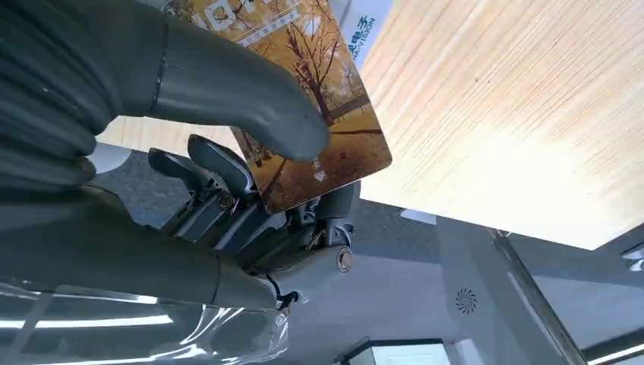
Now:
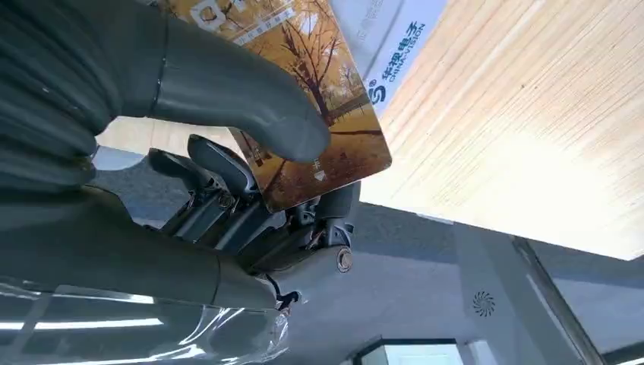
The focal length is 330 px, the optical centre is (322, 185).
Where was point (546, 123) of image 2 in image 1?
[501, 115]
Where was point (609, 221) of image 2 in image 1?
[569, 211]
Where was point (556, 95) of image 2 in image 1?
[508, 88]
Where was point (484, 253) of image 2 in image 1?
[466, 251]
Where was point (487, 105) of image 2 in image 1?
[445, 98]
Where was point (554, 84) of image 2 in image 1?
[505, 78]
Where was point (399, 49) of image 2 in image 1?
[352, 42]
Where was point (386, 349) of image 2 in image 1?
[374, 350]
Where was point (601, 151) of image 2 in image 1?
[555, 143]
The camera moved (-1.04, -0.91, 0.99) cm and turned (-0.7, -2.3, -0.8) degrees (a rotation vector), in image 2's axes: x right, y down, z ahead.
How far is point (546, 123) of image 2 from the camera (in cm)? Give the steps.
Same point in image 1: (501, 115)
Lens distortion: small
With the camera's turn undone = (501, 115) rotated by (0.7, 2.3, 0.8) degrees = (520, 112)
Parallax in x = 520 - 546 = -26 px
Pixels from centre = 520 - 322 = 198 px
Depth = (focal length * move right - pixels from centre * move ahead) / parallax = (330 * (-1.04) - 198 * 0.99) / (-26) = (-343.2 - 196.02) / (-26) = -539.22 / (-26) = 20.7 cm
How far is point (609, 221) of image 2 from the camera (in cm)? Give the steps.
Same point in image 1: (569, 211)
Lens distortion: small
With the camera's turn undone = (569, 211) rotated by (0.7, 2.3, 0.8) degrees = (590, 211)
Parallax in x = 590 - 609 = -19 px
Pixels from centre = 590 - 322 = 268 px
Depth = (focal length * move right - pixels from centre * move ahead) / parallax = (330 * (-1.04) - 268 * 0.99) / (-19) = (-343.2 - 265.32) / (-19) = -608.52 / (-19) = 32.0 cm
